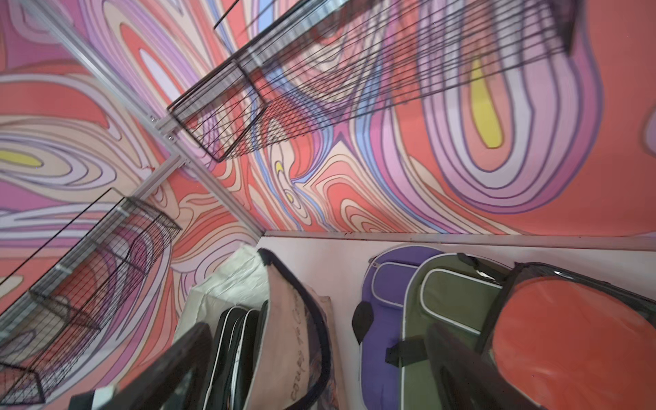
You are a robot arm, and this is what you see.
How far across, left or right, is the purple case at 393,268 from the jaws? right: 0.154 meters
How deep is the purple case at 393,268 relative to the fingertips, in the gripper's pointing direction? 0.308 meters
